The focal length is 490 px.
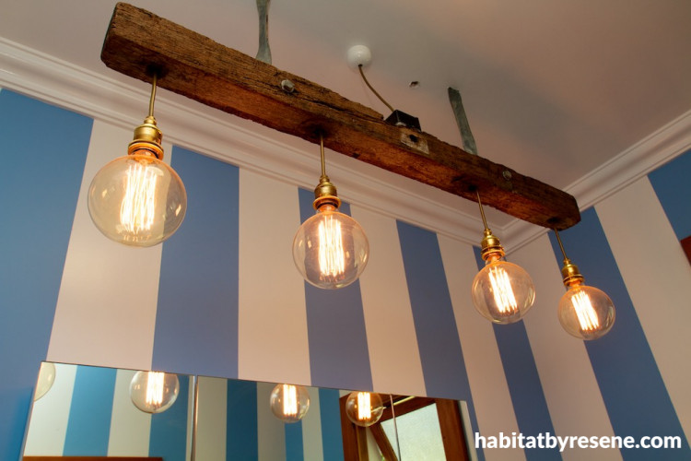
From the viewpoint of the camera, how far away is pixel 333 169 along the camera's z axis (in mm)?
2287

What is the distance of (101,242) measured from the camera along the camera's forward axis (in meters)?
1.61

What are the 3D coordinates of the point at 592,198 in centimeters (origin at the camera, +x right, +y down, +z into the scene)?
(125, -16, 249)

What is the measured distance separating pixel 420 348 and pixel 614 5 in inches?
59.4

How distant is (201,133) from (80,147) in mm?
448

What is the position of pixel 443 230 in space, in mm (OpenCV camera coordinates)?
(530, -2, 2666)

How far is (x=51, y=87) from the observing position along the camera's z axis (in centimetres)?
175

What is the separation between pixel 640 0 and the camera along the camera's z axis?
1.71 metres

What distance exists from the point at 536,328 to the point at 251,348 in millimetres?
1600

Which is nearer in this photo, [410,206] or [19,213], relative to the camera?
[19,213]

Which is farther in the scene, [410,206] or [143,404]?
[410,206]

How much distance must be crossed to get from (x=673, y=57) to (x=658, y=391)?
1.36 metres

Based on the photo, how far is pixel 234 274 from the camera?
1.83 metres

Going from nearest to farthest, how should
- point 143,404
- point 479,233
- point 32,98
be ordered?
point 143,404 → point 32,98 → point 479,233

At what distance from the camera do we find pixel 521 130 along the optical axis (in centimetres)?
222

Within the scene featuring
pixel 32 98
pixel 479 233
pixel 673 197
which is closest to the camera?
pixel 32 98

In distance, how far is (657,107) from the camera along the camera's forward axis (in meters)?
2.13

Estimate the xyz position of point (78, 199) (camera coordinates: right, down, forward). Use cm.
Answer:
(-88, -10, 163)

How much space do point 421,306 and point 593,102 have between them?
1.16 metres

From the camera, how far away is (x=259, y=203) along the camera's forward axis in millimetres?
2062

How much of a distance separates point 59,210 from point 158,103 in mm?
558

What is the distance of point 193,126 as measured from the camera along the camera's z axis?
1.97m

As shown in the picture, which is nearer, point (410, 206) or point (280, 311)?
point (280, 311)
